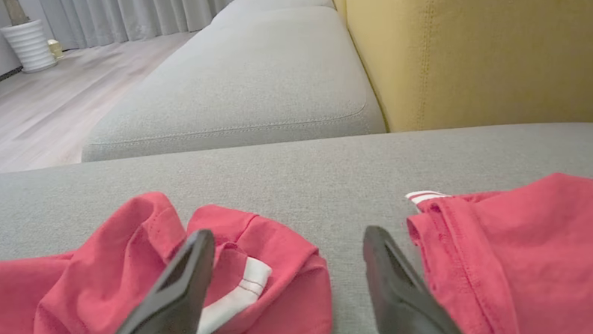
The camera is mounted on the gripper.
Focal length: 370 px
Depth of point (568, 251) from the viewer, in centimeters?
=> 20.1 centimeters
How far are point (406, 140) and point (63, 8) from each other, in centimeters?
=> 437.0 centimeters
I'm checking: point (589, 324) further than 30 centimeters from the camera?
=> no
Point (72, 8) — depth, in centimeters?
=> 371.2 centimeters
